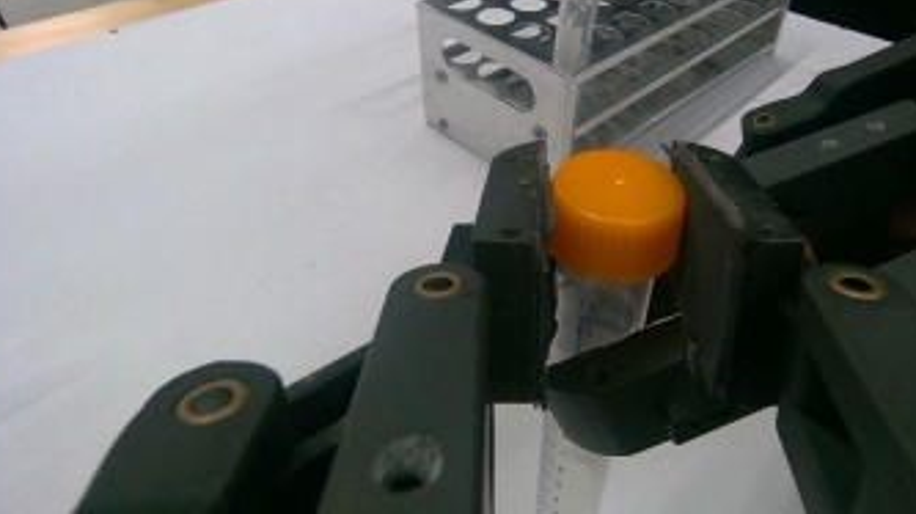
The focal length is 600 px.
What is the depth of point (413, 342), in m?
0.06
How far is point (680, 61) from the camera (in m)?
0.32
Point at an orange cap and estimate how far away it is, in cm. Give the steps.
Pixel: (617, 193)
Opposite edges: (558, 213), (684, 219)
Size in pixels = sqrt((684 - 558)^2 + (219 - 213)^2) = 126 px
True size: about 2.0 cm
Depth = focal length * true size / size in pixels = 600 * 2.0 / 126 = 9.5 cm
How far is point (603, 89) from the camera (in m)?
0.28
